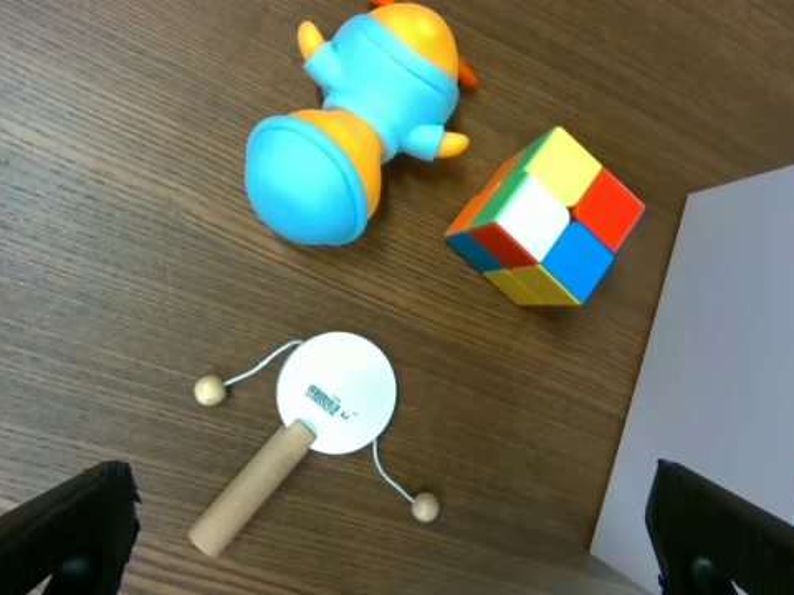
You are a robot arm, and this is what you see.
Suppose the wrist-camera picture is spun 180 degrees. Of the white disc rattle at (336, 385) or the colour cube at (538, 232), which ends up closer to the image's top? The white disc rattle
If the colour cube at (538, 232) were dragged vertically to the bottom of the photo, would the bottom-right quarter contain it? Yes
If the photo were read like a map with north at the top, which of the colour cube at (538, 232) or the white disc rattle at (336, 385) would be further south? The white disc rattle
To push the colour cube at (538, 232) away from the wooden stick at (285, 448), should I put my hand on the left or right side of the colour cube at (538, 232), as seen from the camera? Left
Swiping the wooden stick at (285, 448) toward the gripper: left or right, from the camera's view? Right
